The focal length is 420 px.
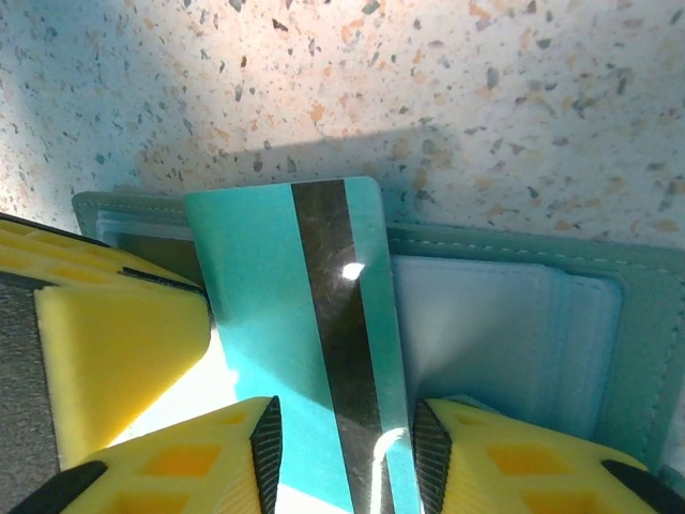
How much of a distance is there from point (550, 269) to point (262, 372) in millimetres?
70

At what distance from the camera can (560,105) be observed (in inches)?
2.67

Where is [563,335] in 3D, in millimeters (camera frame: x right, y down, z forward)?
(40, 14, 76)

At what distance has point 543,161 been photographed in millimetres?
72

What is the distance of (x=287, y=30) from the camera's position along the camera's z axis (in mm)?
86

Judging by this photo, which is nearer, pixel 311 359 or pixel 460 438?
pixel 460 438

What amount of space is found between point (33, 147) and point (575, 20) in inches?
6.53

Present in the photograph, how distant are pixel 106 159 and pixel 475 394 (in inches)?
4.88

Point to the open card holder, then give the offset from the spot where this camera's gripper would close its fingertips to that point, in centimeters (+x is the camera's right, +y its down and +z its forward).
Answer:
[642,322], offset (5.0, -2.4, -2.2)

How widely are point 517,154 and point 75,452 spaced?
96 millimetres

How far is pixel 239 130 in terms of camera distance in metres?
0.100

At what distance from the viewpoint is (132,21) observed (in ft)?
0.345

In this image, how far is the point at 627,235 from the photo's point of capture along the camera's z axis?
0.069 m

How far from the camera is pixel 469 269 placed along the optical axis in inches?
3.12

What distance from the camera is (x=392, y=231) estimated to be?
0.291 feet

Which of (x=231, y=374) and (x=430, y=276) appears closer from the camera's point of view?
(x=430, y=276)

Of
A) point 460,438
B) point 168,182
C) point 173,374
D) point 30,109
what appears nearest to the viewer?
point 460,438

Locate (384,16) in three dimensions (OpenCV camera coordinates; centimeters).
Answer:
(0.7, -4.5, 7.6)
